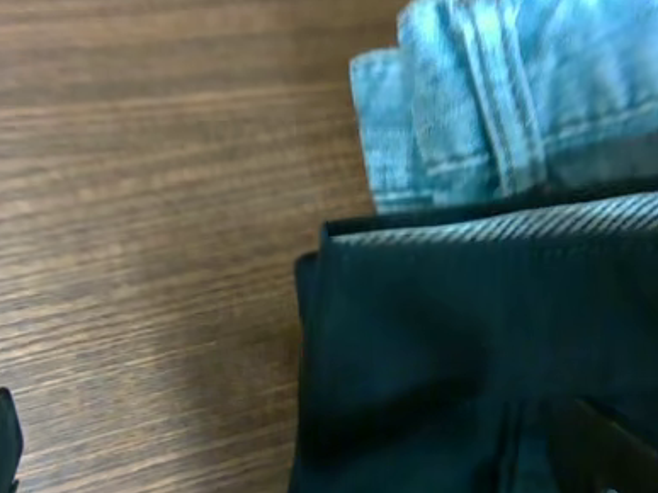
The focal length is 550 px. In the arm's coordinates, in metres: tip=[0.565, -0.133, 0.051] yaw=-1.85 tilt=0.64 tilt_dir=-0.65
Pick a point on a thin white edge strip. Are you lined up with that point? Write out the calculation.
Thin white edge strip: pixel (607, 215)
Spot straight below the gripper: (243, 378)
Error right in the image ≈ 0.073 m
Error up in the image ≈ 0.040 m
Image right, in the arm's axes = (cos(yaw), sin(yaw)) = (cos(-1.85), sin(-1.85)) = (-0.276, -0.961)
Image up, in the arm's axes = (-sin(yaw), cos(yaw)) = (0.961, -0.276)
Move = error right × image right + error up × image up = 0.073 × (-0.276, -0.961) + 0.040 × (0.961, -0.276) = (0.018, -0.081) m
Goal = tip + move = (0.565, -0.133) + (0.018, -0.081) = (0.583, -0.214) m
Distance to move = √(0.018² + (-0.081)²) = 0.083 m
Lined up (within 0.02 m)? 0.083 ≥ 0.02, so no
